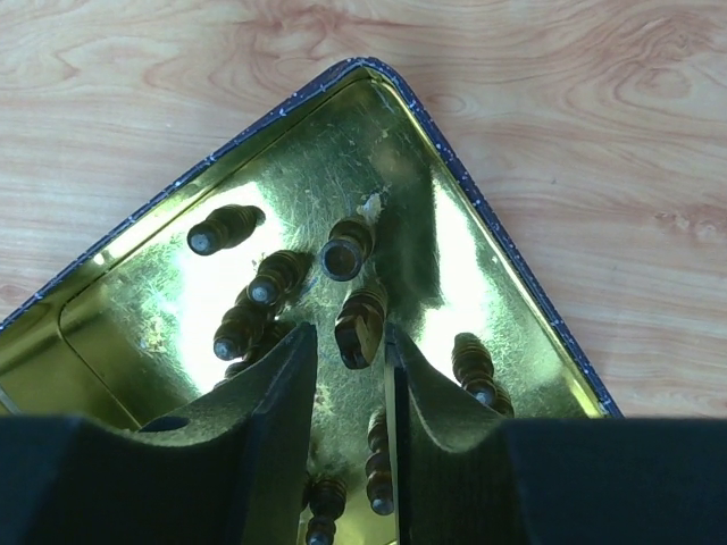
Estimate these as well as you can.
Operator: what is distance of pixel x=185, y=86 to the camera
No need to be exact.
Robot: About 18 cm.
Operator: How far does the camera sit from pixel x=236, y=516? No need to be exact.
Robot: It's about 6 cm away.
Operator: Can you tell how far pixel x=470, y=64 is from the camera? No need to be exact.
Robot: It's roughly 17 cm from the lens.
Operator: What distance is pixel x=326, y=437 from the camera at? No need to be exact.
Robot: About 21 cm.
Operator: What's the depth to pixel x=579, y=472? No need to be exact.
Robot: 3 cm.
